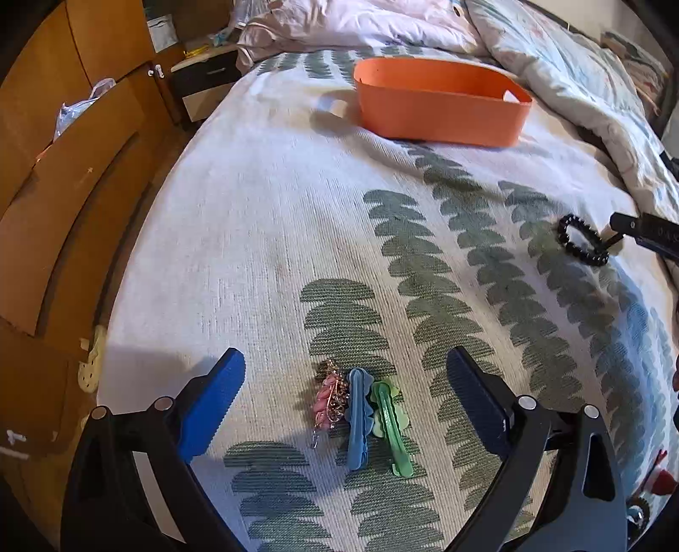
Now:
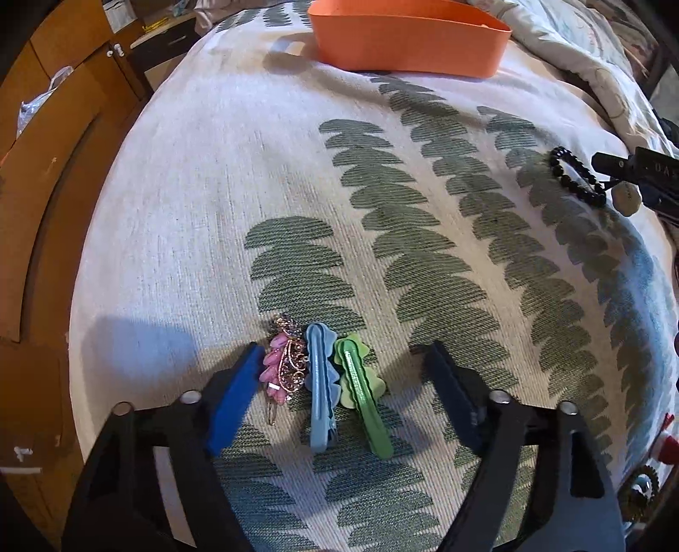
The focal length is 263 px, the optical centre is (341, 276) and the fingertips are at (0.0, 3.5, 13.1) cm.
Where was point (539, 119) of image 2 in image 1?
[552, 189]
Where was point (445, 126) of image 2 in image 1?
[470, 200]
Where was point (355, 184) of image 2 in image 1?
[393, 254]
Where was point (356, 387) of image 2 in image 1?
[386, 420]
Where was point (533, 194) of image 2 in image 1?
[541, 262]
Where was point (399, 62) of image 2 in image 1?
[432, 133]
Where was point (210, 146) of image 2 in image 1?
[267, 203]
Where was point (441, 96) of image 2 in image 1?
[468, 171]
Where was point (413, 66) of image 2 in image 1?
[443, 137]
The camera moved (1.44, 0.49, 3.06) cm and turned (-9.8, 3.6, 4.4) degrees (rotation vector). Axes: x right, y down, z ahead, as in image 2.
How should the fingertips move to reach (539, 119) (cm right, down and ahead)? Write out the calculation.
Match in image 1: (552, 189)
Lens distortion: too large to triangulate
Depth by eye ≈ 15.5 cm
Right of the camera ≈ 18.1 cm
Down from the camera ≈ -14.3 cm
From the fingertips = (right, down, depth) - fingertips = (18.1, -14.3, 15.5) - (0.0, 3.5, 13.1) = (18.1, -17.8, 2.4) cm
Between the fingers? no
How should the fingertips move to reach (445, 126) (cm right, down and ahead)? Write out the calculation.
Match in image 1: (470, 200)
Lens distortion: too large to triangulate
Depth by eye ≈ 16.0 cm
Right of the camera ≈ 7.7 cm
Down from the camera ≈ -11.1 cm
From the fingertips = (right, down, depth) - fingertips = (7.7, -11.1, 16.0) - (0.0, 3.5, 13.1) = (7.7, -14.6, 2.9) cm
Between the fingers? no
